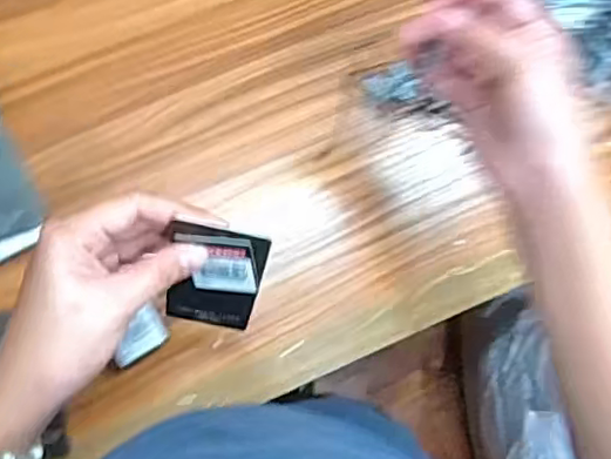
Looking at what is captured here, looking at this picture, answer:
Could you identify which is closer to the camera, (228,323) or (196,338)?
(228,323)

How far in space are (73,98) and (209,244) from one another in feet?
0.80

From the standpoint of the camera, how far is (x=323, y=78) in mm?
576

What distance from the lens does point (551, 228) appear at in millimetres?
377

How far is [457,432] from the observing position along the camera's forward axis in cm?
141.6

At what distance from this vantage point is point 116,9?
1.879 ft

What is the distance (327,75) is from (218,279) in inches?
10.00

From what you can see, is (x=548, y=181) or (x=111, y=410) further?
(x=111, y=410)

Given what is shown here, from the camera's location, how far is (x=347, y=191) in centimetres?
56.4

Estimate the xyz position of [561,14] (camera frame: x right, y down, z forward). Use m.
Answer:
(0.202, -0.170, 0.582)

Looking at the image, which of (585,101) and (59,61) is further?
(585,101)

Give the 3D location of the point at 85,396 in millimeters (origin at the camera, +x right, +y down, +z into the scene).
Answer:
(-156, 118, 499)

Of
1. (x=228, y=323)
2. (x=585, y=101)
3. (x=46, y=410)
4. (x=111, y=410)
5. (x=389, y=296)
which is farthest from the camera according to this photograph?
(x=585, y=101)

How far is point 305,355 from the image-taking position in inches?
21.17

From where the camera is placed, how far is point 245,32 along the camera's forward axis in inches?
23.02

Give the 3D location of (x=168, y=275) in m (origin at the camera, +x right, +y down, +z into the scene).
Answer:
(-0.067, 0.022, 0.346)

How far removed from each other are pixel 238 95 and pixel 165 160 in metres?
0.08

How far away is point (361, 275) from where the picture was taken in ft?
1.82

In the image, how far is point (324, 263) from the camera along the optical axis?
0.55 metres

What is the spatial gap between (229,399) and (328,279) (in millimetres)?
117

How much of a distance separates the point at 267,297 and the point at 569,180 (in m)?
0.25

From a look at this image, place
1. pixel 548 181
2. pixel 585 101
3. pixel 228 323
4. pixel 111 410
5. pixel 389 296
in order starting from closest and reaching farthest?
1. pixel 548 181
2. pixel 228 323
3. pixel 111 410
4. pixel 389 296
5. pixel 585 101

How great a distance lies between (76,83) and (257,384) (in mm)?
263
